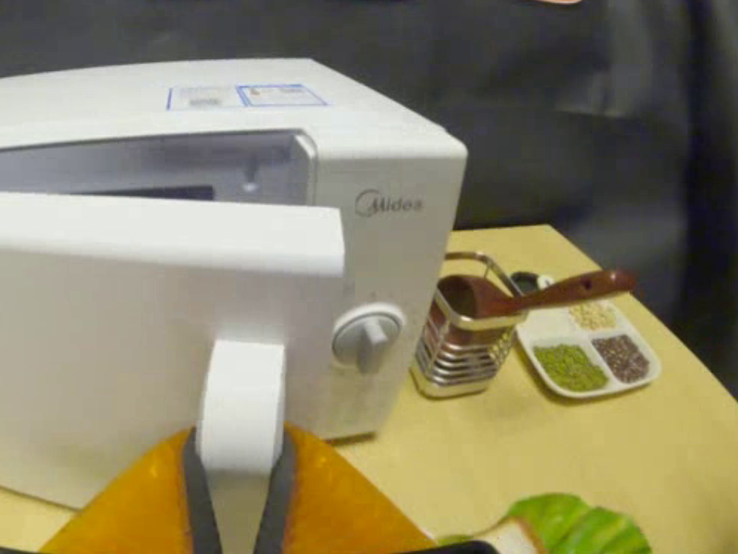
<question>Find the brown spoon. Give the pixel, then the depth in mm. (Use "unknown" if it's out of view.)</question>
<answer>(565, 288), 322 millimeters</answer>
<question>I'd like to know which is nearer the camera: the spot at (126, 553) or the metal utensil holder. (Use "unknown" if it's out of view.)</question>
<answer>the spot at (126, 553)</answer>
<question>Where in the image do you see a white microwave oven, and how far from the camera (in mm)? (Use "unknown" if it's out of view.)</question>
<answer>(385, 174), 212 millimeters</answer>
